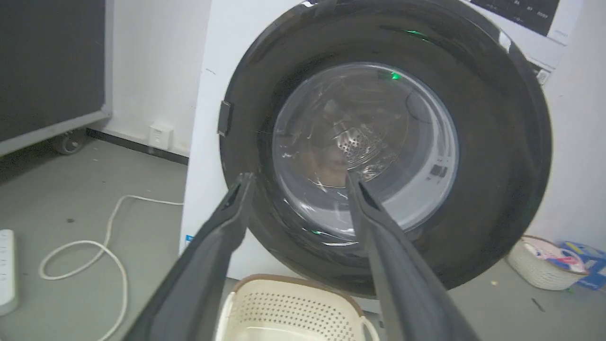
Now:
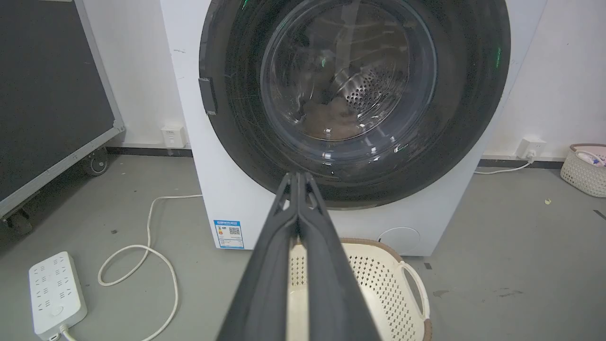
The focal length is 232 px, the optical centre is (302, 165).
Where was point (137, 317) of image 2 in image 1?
[73, 322]
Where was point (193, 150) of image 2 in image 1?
[190, 161]
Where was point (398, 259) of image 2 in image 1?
[360, 313]
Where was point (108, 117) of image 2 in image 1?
[98, 100]
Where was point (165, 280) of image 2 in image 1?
[115, 287]
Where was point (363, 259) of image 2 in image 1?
[326, 307]
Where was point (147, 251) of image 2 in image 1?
[101, 250]
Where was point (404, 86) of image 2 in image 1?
[398, 156]
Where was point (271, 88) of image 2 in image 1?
[282, 126]
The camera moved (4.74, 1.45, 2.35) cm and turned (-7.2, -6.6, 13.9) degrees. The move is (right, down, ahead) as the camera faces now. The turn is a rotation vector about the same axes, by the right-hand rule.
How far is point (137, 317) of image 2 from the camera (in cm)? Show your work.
Same point in image 1: (73, 322)
Lens distortion: too large to triangulate
Depth ≈ 51.9 cm
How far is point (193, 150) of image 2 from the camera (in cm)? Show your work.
Same point in image 1: (190, 161)
Lens distortion: small
Without the rotation = (190, 161) rotated by (7.2, 6.6, -13.9) degrees = (220, 156)
Parallax in x = 220 - 193 = 27 px
Pixels from centre = 220 - 302 = -82 px
Depth = (focal length × move right - pixels from centre × move ahead) / parallax = (232 × 4.74 - (-82) × 2.35) / 27 = (1099.68 - (-192.7)) / 27 = 1292.38 / 27 = 47.9 cm
